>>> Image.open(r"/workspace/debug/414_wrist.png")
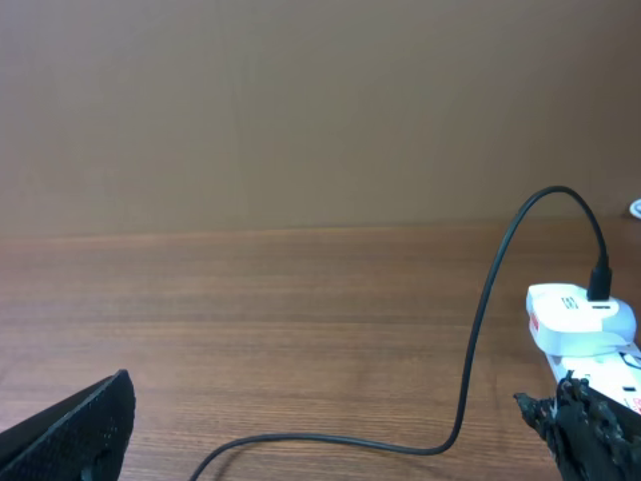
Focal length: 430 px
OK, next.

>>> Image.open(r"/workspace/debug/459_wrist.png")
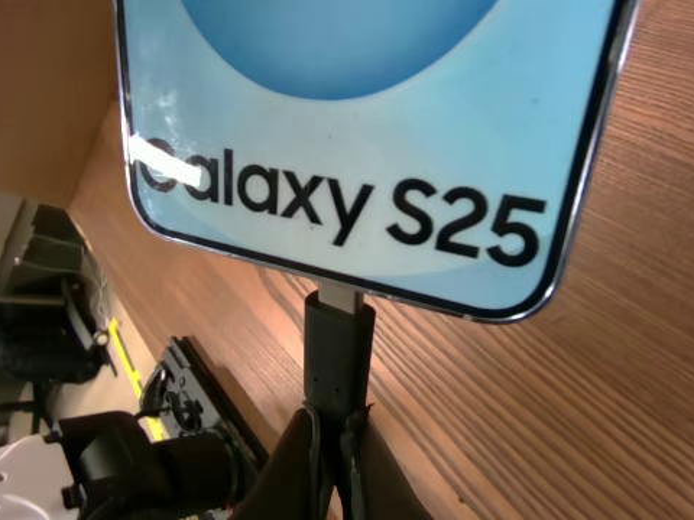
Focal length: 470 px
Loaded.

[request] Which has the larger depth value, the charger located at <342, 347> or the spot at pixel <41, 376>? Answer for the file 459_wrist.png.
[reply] the spot at pixel <41, 376>
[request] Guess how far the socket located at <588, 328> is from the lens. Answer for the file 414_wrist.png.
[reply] 29.9 cm
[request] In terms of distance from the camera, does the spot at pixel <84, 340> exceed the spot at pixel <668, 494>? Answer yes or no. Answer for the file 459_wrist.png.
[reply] yes
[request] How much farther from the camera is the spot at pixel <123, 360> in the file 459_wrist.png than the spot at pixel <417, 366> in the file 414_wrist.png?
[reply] 162.5 cm
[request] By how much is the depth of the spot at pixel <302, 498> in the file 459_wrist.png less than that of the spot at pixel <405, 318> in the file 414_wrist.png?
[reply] 36.0 cm
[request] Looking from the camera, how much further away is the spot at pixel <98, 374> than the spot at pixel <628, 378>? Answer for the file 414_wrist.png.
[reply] 11.1 cm
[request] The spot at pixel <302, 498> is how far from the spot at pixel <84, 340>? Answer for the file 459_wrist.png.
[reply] 241.7 cm
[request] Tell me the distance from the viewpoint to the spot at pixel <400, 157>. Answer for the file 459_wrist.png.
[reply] 6.0 cm
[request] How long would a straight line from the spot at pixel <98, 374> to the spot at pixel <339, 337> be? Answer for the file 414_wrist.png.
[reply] 22.0 cm
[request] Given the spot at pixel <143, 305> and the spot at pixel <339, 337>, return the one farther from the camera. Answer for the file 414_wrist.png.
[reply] the spot at pixel <143, 305>
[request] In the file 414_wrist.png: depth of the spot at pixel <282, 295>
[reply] 48.4 cm
